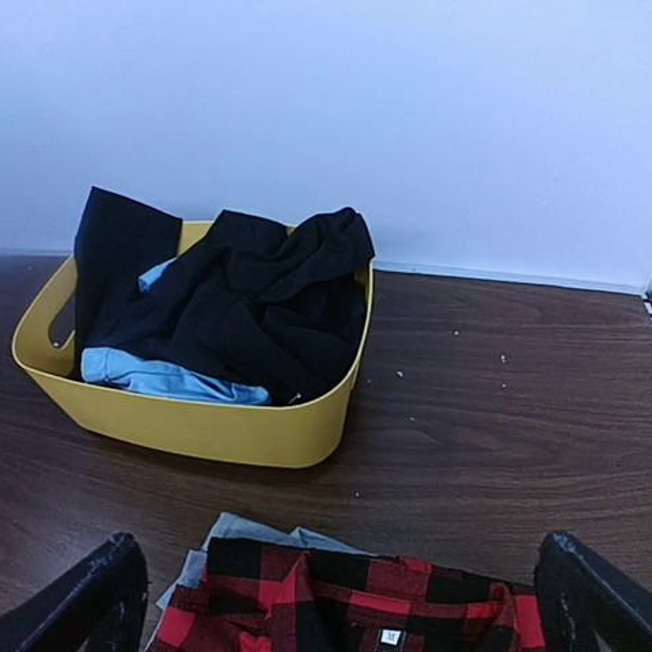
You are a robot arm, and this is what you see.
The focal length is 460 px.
What lateral offset do the fingertips have to make up to be aligned with the plaid shirt at <264, 598> (centimeters)? left: 5.0
How far is the plaid shirt at <264, 598> in front of your fingers, counting only the direction they point (centimeters)? Leave out the unit. 11.0
